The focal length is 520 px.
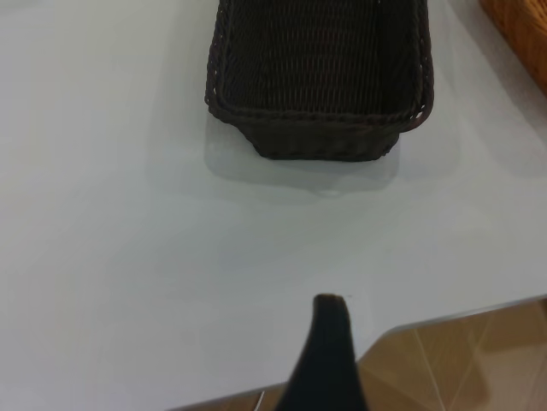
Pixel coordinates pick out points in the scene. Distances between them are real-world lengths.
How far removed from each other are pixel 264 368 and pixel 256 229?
0.437ft

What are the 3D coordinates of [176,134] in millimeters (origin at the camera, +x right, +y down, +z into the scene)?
(-111, -83, 566)

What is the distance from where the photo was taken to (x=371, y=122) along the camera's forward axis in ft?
1.45

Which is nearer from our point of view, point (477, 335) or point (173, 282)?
point (173, 282)

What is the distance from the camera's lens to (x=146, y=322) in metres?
0.48

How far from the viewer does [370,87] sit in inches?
23.14

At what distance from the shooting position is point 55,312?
1.573 feet

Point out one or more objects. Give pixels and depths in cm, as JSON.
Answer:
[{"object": "brown basket", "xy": [521, 34], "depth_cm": 57.3}, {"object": "brown tiled floor", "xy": [462, 367], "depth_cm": 132.5}, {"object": "black basket", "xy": [320, 78], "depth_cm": 59.4}]

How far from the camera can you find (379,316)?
1.581 ft

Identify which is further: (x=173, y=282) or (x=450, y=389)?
(x=450, y=389)

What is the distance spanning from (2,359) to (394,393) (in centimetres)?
103.3

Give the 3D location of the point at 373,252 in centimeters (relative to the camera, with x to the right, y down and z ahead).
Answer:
(9.1, 3.9, 50.9)

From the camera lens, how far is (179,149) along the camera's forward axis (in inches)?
21.99

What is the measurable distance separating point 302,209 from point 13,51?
389 mm

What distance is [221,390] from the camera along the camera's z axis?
0.45 meters

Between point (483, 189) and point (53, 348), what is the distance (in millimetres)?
439

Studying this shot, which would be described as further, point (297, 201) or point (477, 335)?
point (477, 335)

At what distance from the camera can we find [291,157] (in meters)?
0.55
